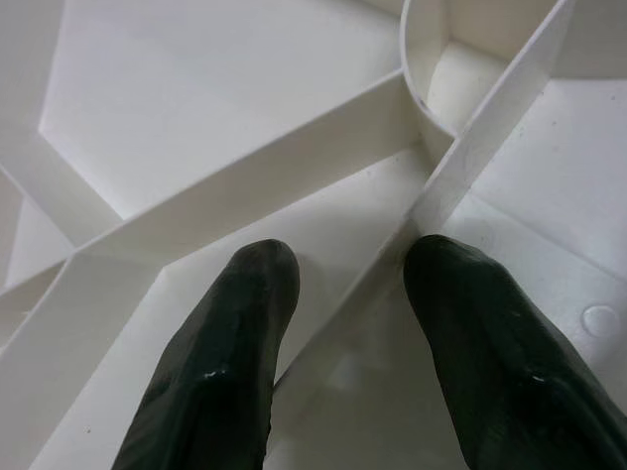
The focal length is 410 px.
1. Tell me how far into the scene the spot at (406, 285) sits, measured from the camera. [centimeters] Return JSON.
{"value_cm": 9.4}
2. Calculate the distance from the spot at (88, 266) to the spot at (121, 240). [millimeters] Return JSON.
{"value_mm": 13}
